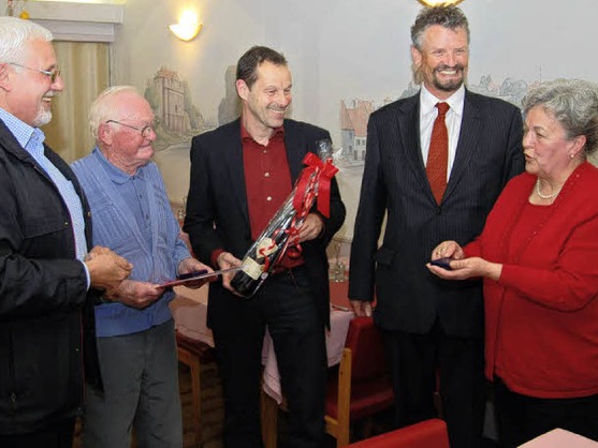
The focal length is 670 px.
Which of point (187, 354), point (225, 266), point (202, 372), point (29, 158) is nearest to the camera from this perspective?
point (29, 158)

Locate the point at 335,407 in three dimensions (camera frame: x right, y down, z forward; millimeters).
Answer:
(169, 852, 3097)

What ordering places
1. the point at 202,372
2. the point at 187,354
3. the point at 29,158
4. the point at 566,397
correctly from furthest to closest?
the point at 202,372, the point at 187,354, the point at 566,397, the point at 29,158

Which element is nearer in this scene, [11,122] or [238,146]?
[11,122]

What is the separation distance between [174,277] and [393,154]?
0.98 metres

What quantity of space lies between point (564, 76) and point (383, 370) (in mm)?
1805

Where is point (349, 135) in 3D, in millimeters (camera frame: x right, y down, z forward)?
(361, -635, 4800)

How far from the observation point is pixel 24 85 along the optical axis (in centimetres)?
189

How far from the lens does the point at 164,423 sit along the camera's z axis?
2.56 metres

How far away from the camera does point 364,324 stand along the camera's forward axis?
3.11 m

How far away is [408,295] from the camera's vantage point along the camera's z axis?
2599 millimetres

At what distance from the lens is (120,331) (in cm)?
237

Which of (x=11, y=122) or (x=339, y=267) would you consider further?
(x=339, y=267)

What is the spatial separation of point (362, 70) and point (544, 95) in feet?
8.37

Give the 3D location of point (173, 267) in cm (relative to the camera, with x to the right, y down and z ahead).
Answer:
(-49, 17, 260)

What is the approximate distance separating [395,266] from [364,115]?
224cm

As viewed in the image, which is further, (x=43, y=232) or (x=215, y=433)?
(x=215, y=433)

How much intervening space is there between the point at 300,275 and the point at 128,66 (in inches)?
227

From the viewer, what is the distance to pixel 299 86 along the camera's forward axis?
5.21 metres

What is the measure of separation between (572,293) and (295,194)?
1.01 meters

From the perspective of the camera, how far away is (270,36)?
545 cm

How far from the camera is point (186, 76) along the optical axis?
6.70 m

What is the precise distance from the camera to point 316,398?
278cm
